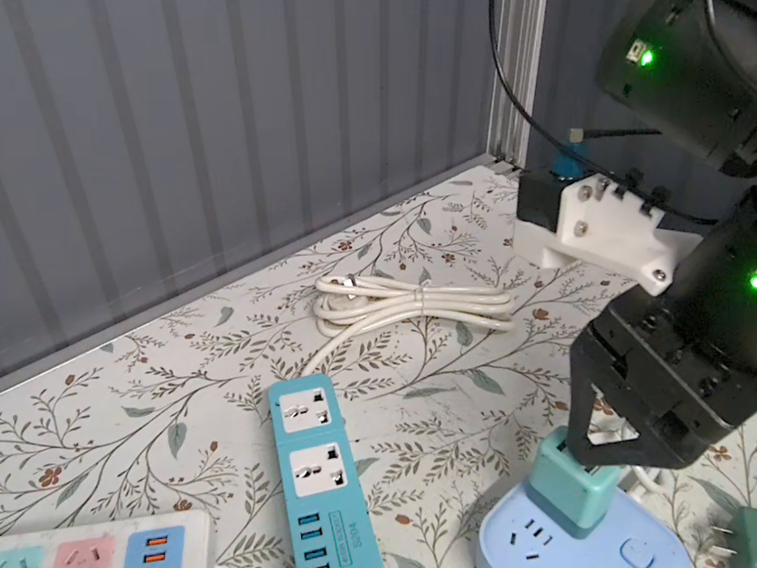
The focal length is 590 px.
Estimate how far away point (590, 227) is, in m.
0.301
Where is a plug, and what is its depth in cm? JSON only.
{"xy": [569, 490], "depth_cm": 32.9}
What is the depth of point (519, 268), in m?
0.591
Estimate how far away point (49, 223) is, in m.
0.507
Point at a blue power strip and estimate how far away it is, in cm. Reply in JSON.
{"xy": [335, 545], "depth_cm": 34.9}
